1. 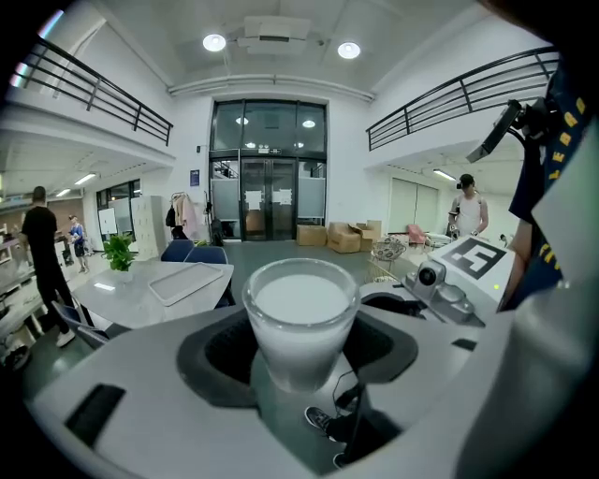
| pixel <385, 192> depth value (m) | 4.34 |
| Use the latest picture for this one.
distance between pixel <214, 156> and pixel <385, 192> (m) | 5.56 |
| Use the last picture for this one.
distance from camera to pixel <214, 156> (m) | 3.43 |
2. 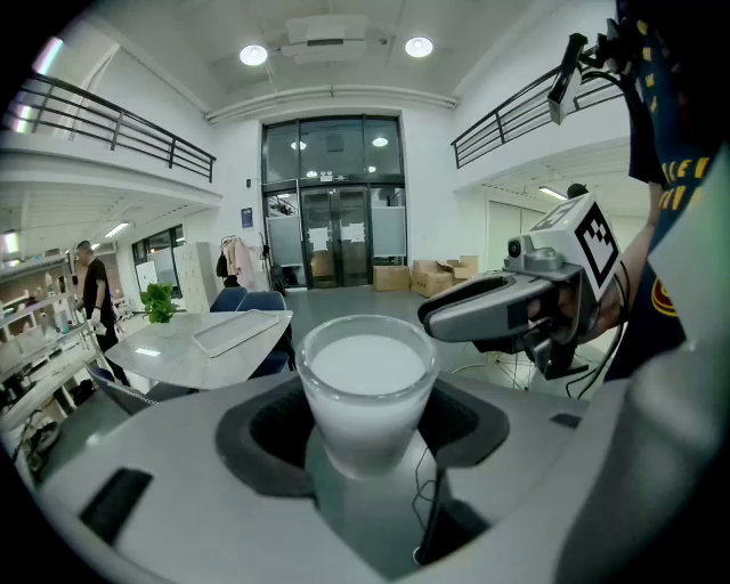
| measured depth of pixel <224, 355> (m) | 0.54 |
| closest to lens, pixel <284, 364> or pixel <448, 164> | pixel <284, 364> |
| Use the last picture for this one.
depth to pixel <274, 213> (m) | 3.78 |
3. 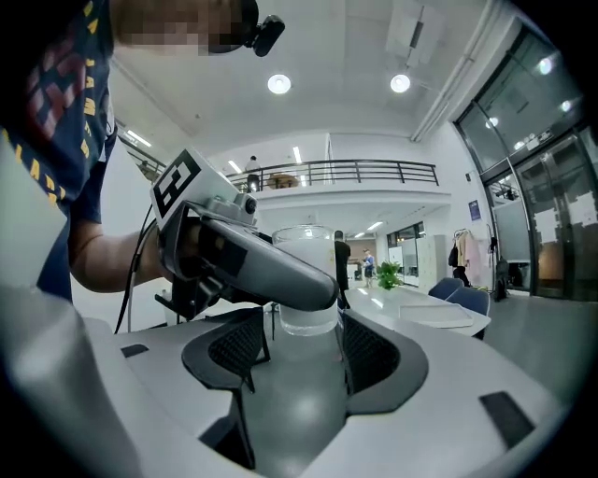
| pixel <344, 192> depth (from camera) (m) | 3.15 |
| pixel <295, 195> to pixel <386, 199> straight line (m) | 2.21 |
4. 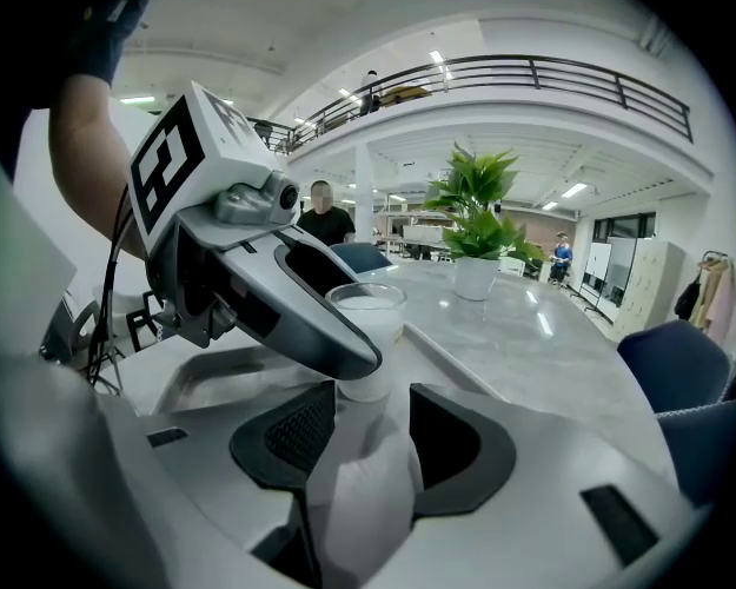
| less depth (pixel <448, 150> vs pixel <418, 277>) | pixel <418, 277> |
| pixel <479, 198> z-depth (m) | 0.27 |
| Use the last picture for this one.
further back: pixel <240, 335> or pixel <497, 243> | pixel <497, 243> |
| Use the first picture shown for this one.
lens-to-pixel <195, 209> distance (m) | 3.35 |
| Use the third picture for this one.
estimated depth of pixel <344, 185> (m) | 3.11 |
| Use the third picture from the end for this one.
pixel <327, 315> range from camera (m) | 2.82 |
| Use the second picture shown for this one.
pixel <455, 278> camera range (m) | 3.20 |
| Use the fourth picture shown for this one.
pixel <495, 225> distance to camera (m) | 0.30 |
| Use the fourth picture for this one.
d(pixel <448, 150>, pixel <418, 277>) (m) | 3.50 |
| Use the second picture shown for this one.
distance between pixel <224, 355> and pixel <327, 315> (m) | 2.29 |
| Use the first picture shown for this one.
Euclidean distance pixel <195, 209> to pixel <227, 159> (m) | 1.70 |
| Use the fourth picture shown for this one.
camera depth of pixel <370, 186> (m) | 2.73 |
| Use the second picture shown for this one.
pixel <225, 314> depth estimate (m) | 0.95 |
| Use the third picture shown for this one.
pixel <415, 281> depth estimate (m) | 4.54 |
